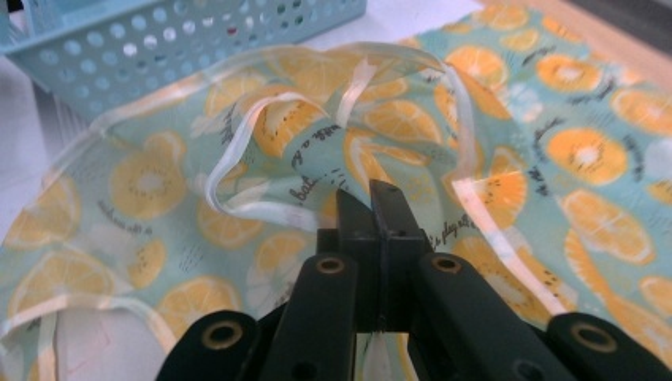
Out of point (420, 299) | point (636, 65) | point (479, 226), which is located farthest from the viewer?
point (636, 65)

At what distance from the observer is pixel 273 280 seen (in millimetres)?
203

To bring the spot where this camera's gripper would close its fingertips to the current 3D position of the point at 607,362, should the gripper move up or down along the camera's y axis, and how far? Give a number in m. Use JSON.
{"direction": "down", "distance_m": 0.017}

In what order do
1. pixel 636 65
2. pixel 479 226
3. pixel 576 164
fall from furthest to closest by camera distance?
1. pixel 636 65
2. pixel 576 164
3. pixel 479 226

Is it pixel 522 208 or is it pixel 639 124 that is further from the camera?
pixel 639 124

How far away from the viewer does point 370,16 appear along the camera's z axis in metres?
0.330

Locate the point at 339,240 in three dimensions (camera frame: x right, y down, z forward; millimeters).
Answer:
(1, 12, 85)

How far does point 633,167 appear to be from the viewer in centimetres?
21.6

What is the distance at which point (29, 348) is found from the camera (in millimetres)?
191

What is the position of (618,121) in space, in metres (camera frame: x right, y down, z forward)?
(0.195, -0.048, 0.234)

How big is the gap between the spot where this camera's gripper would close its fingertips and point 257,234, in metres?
0.115

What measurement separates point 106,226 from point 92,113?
0.362 ft

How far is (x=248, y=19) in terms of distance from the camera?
0.270m

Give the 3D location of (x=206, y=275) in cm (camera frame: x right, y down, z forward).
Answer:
(-7.6, 5.0, 20.4)

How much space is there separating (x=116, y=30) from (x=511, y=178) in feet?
0.895

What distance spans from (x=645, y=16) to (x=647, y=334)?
1555mm

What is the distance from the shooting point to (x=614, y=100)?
0.798 ft

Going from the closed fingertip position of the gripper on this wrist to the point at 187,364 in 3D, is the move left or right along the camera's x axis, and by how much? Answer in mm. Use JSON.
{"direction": "left", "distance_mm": 31}

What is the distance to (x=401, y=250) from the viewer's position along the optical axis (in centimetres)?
8.1

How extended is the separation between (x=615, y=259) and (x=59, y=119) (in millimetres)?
413

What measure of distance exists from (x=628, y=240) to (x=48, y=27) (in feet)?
1.582

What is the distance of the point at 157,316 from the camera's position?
192mm

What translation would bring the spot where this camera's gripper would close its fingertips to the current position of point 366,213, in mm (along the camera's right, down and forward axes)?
(0, -2, -14)

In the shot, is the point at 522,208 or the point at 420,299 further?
the point at 522,208

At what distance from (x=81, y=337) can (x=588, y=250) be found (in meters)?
0.295

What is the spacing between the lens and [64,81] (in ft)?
0.765

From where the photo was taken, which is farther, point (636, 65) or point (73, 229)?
point (636, 65)
